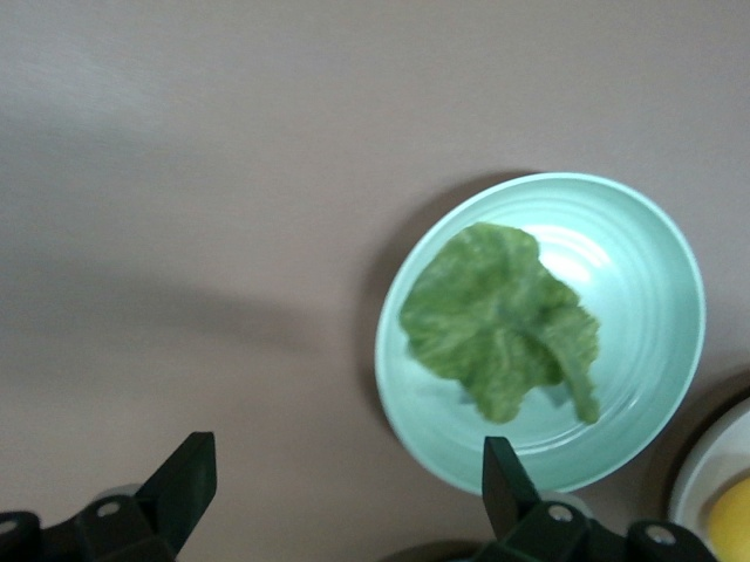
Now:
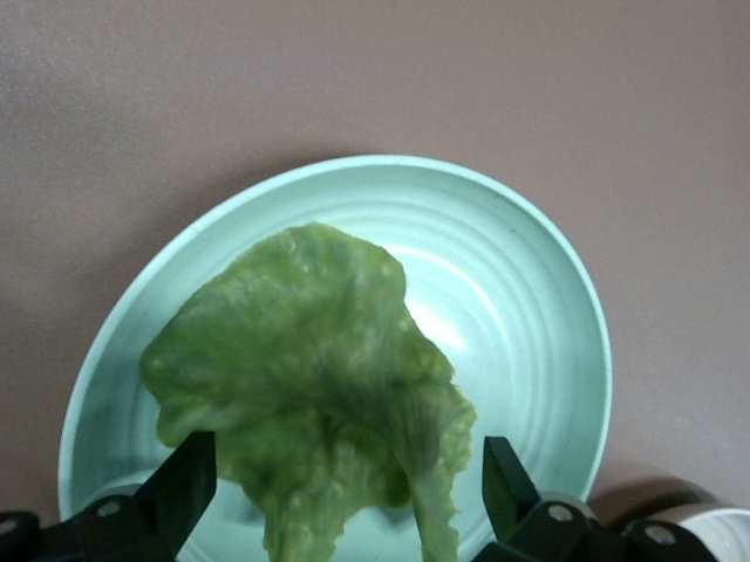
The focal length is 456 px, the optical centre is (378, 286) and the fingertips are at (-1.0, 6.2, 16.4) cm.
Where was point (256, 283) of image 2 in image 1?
[450, 264]
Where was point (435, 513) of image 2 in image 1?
[580, 386]
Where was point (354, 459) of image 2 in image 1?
[524, 356]
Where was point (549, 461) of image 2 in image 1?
[661, 355]
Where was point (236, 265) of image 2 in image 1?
[437, 255]
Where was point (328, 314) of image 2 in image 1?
[495, 274]
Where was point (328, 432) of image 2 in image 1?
[506, 342]
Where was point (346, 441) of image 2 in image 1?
[518, 346]
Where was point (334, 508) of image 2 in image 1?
[516, 386]
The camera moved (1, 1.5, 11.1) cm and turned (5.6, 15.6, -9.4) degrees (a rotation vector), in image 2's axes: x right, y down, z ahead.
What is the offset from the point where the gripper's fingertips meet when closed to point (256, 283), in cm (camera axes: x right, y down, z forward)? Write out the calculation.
In image 1: (450, 264)
Lens distortion: small
With the camera's turn undone = (450, 264) rotated by (-5.6, -15.6, 9.4) degrees = (324, 310)
Disparity in x = 324 - 256 = 68 px
Pixels from centre = 324 - 378 = -54 px
Depth = (focal length · move right - pixels from centre · move ahead) / disparity = (456 · 1 - (-54) · 11.1) / 68 = (456 - (-599.4)) / 68 = 1055.4 / 68 = 15.5 cm
Right of the camera = (x - centre x) · depth / focal length = (256 - 378) · 15.5 / 456 = -4.1 cm
Down from the camera = (y - centre y) · depth / focal length = (283 - 286) · 15.5 / 456 = -0.1 cm
From the fingertips = (right, down, depth) - fingertips = (-4.1, -0.1, 15.5) - (-1.0, 6.2, 16.4) = (-3.1, -6.3, -0.9) cm
Between the fingers? no
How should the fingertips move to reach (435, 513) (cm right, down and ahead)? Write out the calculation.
In image 1: (580, 386)
Lens distortion: small
With the camera's turn undone = (580, 386) rotated by (-5.6, -15.6, 9.4) degrees = (427, 445)
Disparity in y = 445 - 513 = -68 px
Pixels from centre = 445 - 286 = 159 px
Depth = (focal length · move down - pixels from centre · move ahead) / disparity = (456 · 1.5 - 159 · 11.1) / (-68) = (684 - 1764.9) / (-68) = -1080.9 / (-68) = 15.9 cm
Right of the camera = (x - centre x) · depth / focal length = (435 - 378) · 15.9 / 456 = 2.0 cm
Down from the camera = (y - centre y) · depth / focal length = (513 - 286) · 15.9 / 456 = 7.9 cm
From the fingertips = (right, down, depth) - fingertips = (2.0, 7.9, 15.9) - (-1.0, 6.2, 16.4) = (3.0, 1.7, -0.5) cm
Between the fingers? maybe
